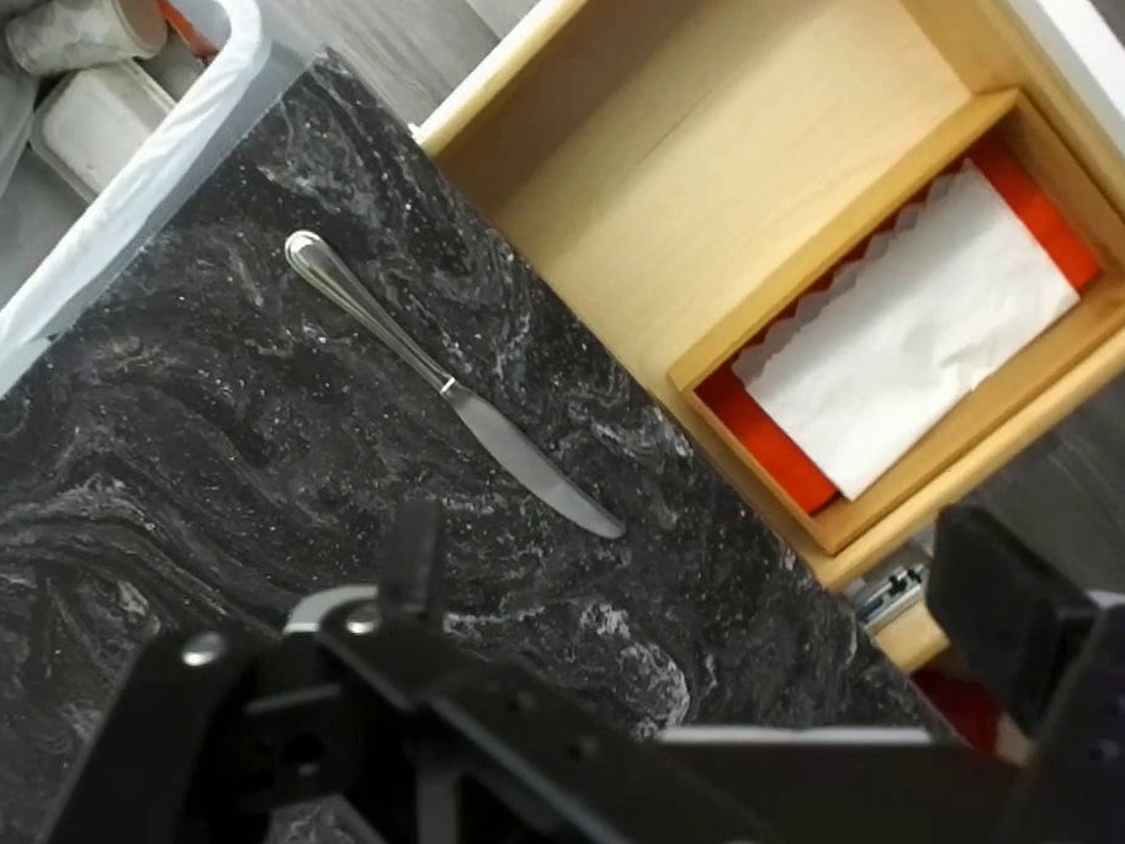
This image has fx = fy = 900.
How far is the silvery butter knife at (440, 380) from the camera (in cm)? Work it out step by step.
True size ≈ 22.9 cm
Edges: (289, 236), (606, 539)
Apparent size = √((606 - 289)² + (539 - 236)²) = 439 px
Depth = focal length · true size / apparent size = 900 · 22.9 / 439 = 46.9 cm
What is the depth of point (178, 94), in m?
1.00
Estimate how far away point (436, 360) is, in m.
0.47
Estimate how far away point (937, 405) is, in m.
0.61
